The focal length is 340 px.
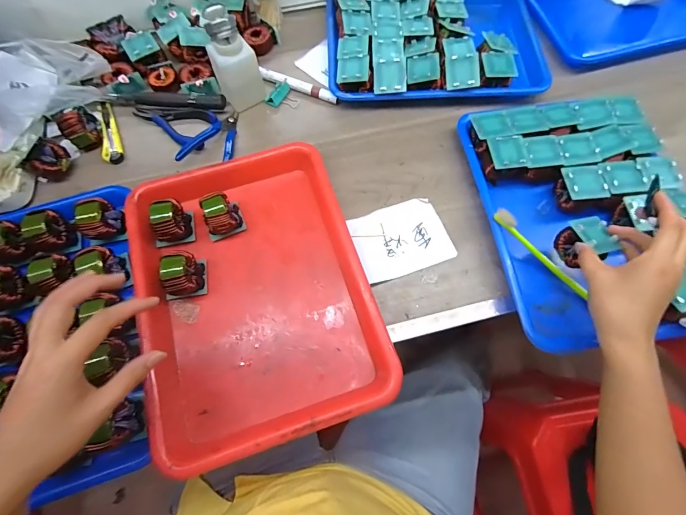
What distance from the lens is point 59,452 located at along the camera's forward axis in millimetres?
222

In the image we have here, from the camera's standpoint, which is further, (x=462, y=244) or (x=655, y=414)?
(x=462, y=244)

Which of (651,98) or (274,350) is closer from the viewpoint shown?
(274,350)

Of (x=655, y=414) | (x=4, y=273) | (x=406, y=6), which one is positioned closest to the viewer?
(x=655, y=414)

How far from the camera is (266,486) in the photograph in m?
0.41

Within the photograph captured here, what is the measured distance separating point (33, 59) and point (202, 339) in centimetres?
48.6

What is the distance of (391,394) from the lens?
340mm

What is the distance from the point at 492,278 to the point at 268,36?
1.699ft

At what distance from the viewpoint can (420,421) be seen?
22.88 inches

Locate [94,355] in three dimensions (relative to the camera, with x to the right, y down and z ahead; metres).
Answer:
(-0.243, 0.095, 0.328)

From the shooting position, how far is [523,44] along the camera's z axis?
0.55m

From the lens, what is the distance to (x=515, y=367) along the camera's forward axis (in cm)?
106.3

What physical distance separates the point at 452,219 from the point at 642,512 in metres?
0.33

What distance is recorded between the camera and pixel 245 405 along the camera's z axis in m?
0.36

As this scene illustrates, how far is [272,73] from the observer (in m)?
0.54

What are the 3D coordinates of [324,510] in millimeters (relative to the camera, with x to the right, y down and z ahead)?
(-19, 263, 350)

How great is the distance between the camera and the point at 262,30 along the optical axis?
0.56 meters

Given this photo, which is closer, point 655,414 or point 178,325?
point 655,414

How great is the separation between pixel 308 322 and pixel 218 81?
387mm

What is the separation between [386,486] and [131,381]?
34.0 cm

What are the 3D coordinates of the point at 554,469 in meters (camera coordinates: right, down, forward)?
(0.346, 0.346, 0.549)

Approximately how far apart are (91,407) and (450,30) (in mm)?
630

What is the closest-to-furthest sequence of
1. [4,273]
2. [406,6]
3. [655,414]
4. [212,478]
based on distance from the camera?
[655,414], [4,273], [212,478], [406,6]
